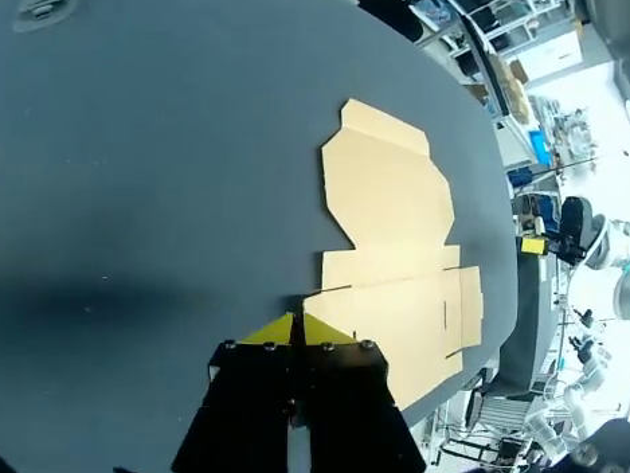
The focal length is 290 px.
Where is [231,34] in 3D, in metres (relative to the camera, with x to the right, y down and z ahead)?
(-0.086, -0.215, 0.236)

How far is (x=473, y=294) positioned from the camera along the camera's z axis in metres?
0.417

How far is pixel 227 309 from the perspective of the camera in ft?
0.688

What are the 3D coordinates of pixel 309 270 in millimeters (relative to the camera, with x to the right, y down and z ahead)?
(-5, 31, 258)

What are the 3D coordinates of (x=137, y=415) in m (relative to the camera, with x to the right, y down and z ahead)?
(-0.131, 0.142, 0.152)

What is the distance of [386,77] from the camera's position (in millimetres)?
386

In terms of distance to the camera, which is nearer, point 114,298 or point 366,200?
point 114,298

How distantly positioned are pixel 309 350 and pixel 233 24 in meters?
0.321

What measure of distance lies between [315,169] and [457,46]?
11.915 feet

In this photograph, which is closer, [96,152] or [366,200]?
[96,152]

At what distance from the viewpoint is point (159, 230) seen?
18.5cm

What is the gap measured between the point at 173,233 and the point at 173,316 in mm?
62

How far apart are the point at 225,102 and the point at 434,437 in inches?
86.44

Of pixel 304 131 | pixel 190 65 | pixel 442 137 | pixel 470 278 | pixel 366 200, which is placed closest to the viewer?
pixel 190 65

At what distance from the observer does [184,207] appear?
0.198 meters

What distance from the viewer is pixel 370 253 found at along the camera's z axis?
307 mm

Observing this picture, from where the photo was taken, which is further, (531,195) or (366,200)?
(531,195)

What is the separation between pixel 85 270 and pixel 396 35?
0.616 meters

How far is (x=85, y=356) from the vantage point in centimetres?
13.9

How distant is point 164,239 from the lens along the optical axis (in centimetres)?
18.7

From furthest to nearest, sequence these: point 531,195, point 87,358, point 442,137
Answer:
point 531,195 → point 442,137 → point 87,358

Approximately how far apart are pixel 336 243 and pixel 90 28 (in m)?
0.333

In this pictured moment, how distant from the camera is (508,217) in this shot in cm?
67.1
